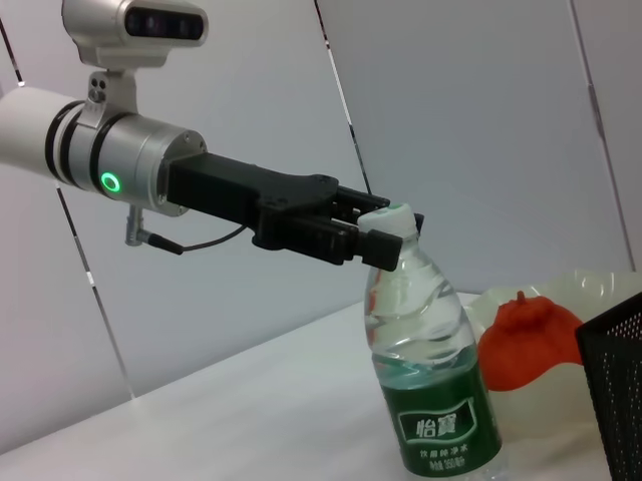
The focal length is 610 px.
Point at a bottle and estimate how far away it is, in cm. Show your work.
Location: (417, 325)
Opposite edges: (373, 362), (473, 336)
Apparent size = √((473 - 373)² + (362 - 336)²) = 103 px
Physical size ≈ 5.9 cm
Depth = focal length · physical size / apparent size = 610 · 5.9 / 103 = 34.9 cm
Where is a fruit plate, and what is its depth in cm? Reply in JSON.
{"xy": [554, 405], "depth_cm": 40.2}
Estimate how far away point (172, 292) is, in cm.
80.1
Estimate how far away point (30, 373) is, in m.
0.736
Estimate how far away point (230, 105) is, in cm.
82.1
